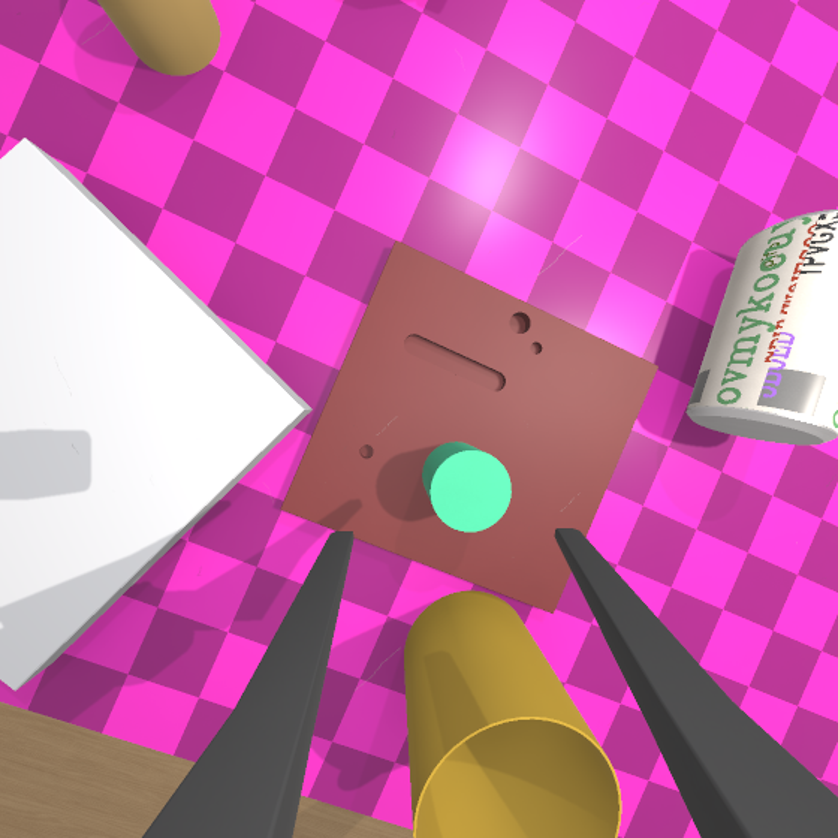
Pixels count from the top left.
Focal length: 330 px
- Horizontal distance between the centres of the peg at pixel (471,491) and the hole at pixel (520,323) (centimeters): 10.5
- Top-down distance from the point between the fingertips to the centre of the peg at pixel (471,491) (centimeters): 2.1
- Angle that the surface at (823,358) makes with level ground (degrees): 18
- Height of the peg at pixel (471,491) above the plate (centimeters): 4.2
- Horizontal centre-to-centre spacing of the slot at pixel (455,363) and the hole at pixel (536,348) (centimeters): 5.4
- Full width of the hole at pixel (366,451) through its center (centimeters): 0.9
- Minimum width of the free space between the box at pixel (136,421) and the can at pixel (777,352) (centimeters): 24.2
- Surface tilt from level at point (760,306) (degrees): 72
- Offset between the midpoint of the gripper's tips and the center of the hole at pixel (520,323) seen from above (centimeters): 11.3
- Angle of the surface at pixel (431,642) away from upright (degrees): 0
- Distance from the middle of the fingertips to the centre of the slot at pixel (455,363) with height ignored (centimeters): 7.1
